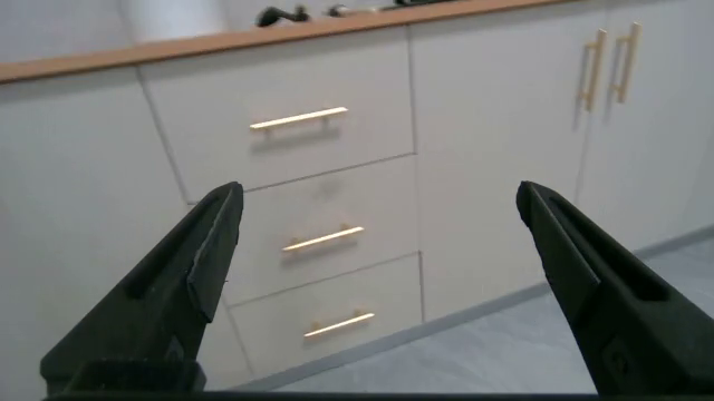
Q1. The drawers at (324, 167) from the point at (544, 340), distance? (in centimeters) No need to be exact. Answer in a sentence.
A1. Between the drawers at (324, 167) and the point at (544, 340), the distance is 69 centimeters.

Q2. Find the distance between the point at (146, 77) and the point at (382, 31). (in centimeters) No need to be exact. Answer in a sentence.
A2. distance from the point at (146, 77) to the point at (382, 31) is roughly 33 centimeters

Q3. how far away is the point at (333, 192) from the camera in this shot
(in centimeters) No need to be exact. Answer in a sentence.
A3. From the lens, the point at (333, 192) is about 63 centimeters away.

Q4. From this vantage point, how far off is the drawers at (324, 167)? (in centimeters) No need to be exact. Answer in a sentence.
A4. Measured from the camera, the drawers at (324, 167) are 61 centimeters away.

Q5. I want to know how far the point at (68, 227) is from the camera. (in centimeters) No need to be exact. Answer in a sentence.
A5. As far as I can tell, the point at (68, 227) is 52 centimeters from the camera.

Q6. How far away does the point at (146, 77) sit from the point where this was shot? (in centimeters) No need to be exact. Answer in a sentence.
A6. From where the picture was taken, the point at (146, 77) is about 47 centimeters away.

